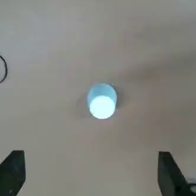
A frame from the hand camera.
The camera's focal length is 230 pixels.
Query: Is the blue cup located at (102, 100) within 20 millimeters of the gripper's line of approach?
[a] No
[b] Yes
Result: [a] No
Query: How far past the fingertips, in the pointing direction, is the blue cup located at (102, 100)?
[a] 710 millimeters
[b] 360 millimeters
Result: [b] 360 millimeters
